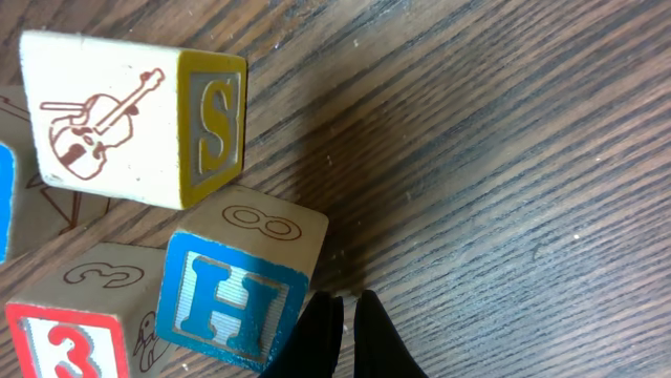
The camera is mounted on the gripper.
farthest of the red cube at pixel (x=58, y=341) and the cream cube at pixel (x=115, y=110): the red cube
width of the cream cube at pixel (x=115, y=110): 3.0 cm
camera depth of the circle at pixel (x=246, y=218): 8.1 cm
